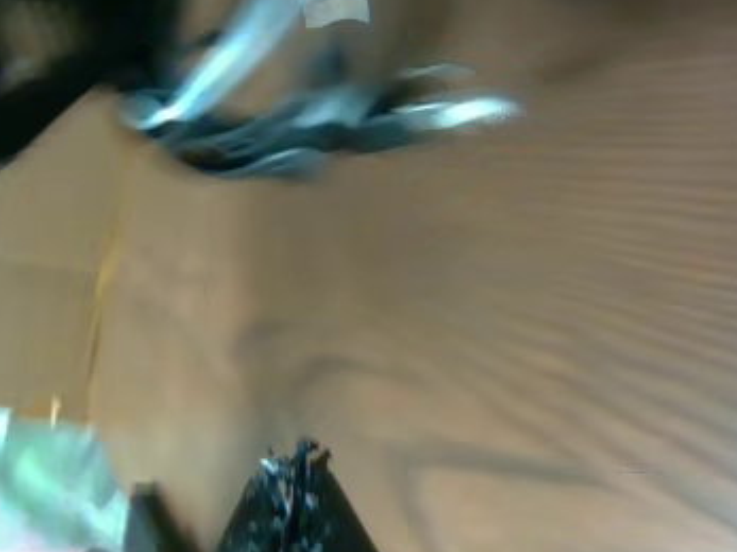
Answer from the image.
Estimate the true distance between the spot at (563, 480) and the spot at (699, 315). (in millimetres)
Answer: 69 millimetres
Estimate the true distance between the spot at (60, 35) and the spot at (430, 153). (in millimetres)
Answer: 176 millimetres
Estimate the true distance between the spot at (136, 175) and the spot at (393, 308). (in millimetres)
Answer: 605 millimetres
Find the depth of the spot at (563, 480). (in millimetres)
Answer: 233 millimetres
How far off is the spot at (60, 35) from whoever took this picture (millimetres)?
Answer: 184 millimetres
If you measured from the camera, how much farther would the spot at (430, 153) be than the spot at (699, 315) (millimetres)?
Answer: 115 millimetres
